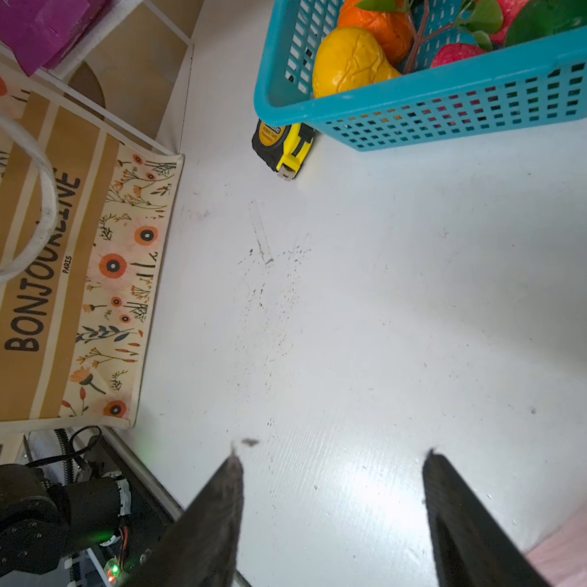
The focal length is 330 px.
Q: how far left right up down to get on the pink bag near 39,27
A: left: 10.6 inches, then up: 5.9 inches
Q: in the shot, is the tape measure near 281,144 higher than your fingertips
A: yes
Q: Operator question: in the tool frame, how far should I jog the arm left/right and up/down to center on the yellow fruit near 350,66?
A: right: 0.6 inches, then up: 4.5 inches
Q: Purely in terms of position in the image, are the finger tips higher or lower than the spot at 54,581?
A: higher
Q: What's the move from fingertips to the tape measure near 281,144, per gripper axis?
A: left: 2.0 inches, then up: 2.3 inches, then forward: 12.0 inches
